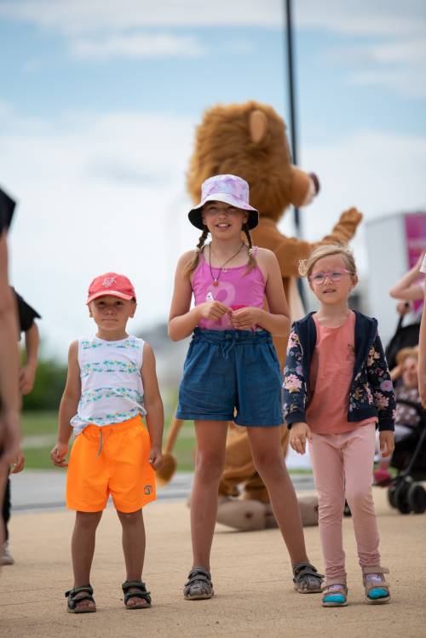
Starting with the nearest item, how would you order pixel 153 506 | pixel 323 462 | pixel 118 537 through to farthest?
pixel 323 462
pixel 118 537
pixel 153 506

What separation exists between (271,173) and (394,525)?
245 centimetres

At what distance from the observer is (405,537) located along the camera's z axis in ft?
42.3

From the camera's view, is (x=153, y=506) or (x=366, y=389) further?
(x=153, y=506)

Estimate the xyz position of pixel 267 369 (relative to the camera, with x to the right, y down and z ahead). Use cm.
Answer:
(24, 22, 990)

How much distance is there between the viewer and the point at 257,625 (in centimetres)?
814

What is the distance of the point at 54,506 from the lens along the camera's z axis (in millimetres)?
19611

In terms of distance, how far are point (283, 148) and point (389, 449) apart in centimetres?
604

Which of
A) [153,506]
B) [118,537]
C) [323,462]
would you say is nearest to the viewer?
[323,462]

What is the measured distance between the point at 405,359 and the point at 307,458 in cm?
344

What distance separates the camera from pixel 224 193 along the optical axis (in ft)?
33.3

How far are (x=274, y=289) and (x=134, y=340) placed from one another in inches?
31.2

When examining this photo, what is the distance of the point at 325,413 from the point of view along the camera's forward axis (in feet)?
30.2

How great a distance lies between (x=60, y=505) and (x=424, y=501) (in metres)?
4.81

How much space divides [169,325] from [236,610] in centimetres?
169

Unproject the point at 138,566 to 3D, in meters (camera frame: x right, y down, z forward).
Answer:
(-0.31, 1.03, 9.25)

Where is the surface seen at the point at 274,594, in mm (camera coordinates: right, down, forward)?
(261, 1165, 9405)

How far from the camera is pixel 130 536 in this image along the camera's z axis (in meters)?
9.30

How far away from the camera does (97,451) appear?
30.7 ft

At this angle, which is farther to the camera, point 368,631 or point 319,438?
point 319,438

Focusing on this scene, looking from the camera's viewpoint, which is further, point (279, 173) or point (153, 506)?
point (153, 506)

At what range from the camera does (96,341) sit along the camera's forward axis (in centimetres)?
971

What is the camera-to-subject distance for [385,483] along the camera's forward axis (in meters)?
16.3
